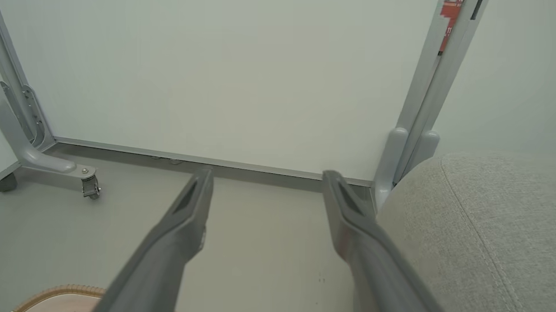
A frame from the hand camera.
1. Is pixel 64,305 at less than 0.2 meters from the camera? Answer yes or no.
no
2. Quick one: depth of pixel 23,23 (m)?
0.58 meters
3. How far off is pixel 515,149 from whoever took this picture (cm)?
61 centimeters
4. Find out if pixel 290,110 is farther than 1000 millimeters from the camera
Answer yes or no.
no
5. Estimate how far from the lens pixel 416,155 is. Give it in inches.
25 inches
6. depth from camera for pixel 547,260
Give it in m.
0.22 meters
